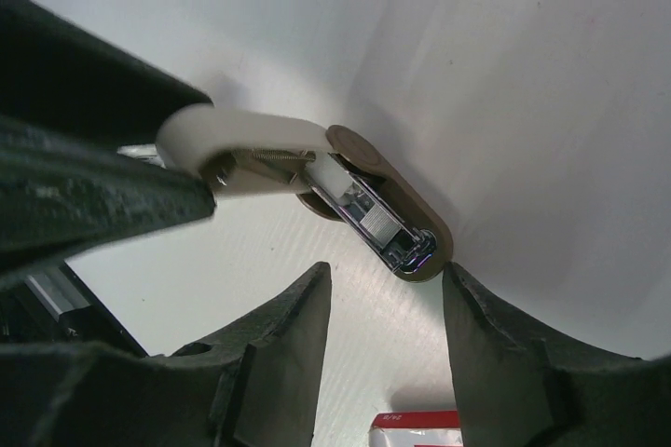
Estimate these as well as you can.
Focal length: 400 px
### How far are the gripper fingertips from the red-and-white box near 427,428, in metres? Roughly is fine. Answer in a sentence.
From the end effector fingertips to the red-and-white box near 427,428 it is 0.06 metres.

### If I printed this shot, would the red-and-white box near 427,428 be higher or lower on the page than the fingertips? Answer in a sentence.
In the shot, the red-and-white box near 427,428 appears lower than the fingertips.

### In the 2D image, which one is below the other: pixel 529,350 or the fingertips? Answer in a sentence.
In the 2D image, pixel 529,350 is below the fingertips.

